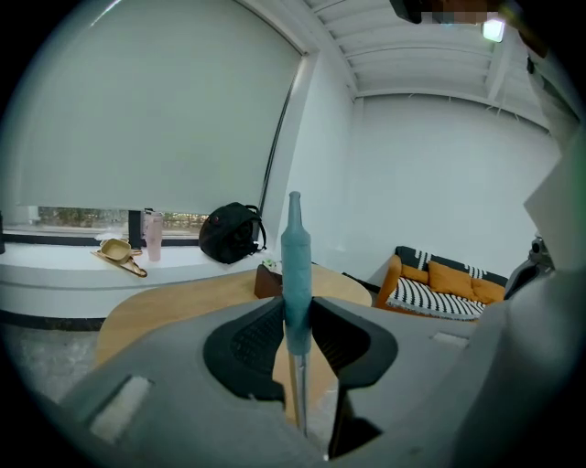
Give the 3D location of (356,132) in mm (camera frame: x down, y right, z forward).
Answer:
(-1384, 858, 1582)

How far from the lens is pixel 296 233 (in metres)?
0.093

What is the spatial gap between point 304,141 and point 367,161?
3.358ft

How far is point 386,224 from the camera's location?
4.750ft

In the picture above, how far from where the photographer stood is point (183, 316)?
0.873ft

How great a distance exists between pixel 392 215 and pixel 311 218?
0.969 m

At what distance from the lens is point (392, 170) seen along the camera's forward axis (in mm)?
1380

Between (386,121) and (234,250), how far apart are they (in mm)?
2316

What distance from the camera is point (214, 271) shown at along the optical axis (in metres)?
0.741

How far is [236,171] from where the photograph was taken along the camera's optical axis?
928 millimetres

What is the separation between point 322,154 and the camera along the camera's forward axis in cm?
124.4

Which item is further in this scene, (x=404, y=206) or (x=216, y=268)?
(x=404, y=206)

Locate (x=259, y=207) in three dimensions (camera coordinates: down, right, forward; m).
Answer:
(-0.208, -0.306, 1.180)

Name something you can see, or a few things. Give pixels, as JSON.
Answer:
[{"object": "windowsill", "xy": [55, 268]}]

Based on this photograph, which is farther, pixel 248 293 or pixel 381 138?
pixel 381 138

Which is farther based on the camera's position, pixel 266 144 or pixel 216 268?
pixel 266 144

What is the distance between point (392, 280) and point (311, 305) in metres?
1.104

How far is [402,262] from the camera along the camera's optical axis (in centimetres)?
122.5
